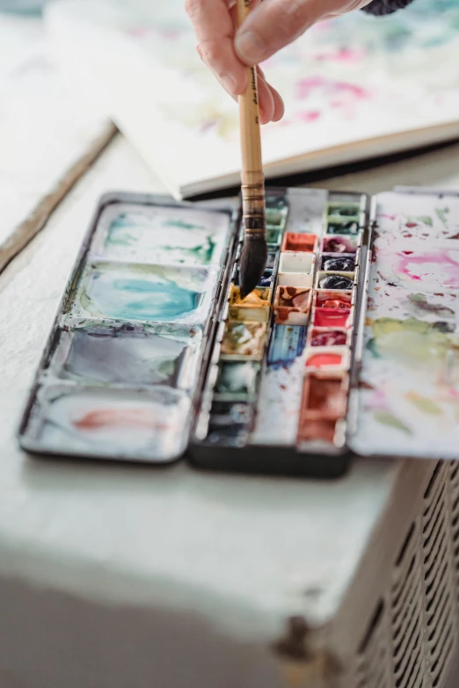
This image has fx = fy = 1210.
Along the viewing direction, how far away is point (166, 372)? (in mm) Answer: 680
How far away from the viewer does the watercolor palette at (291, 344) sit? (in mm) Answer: 687
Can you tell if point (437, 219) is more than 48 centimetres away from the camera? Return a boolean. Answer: true
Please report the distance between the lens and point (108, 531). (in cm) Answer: 60.1
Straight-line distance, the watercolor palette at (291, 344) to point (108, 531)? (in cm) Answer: 15.8
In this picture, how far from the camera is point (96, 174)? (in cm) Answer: 89.9
